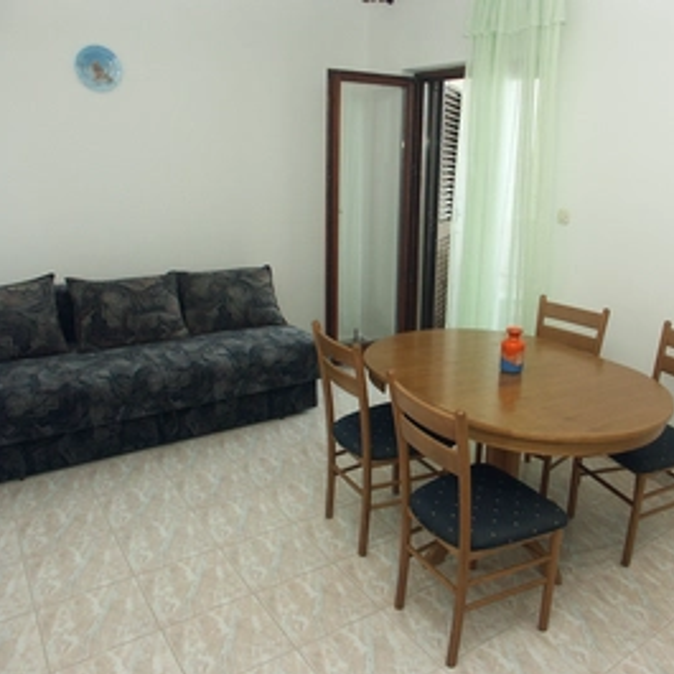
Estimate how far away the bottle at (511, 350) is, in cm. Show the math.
Endpoints: (513, 325), (512, 374)
Actual size ≈ 18.8 cm
Apparent size = √((513 - 512)² + (374 - 325)²) = 49 px
Focal length ≈ 740 px
Depth = focal length × actual size / apparent size = 740 × 18.8 / 49 = 283.9 cm
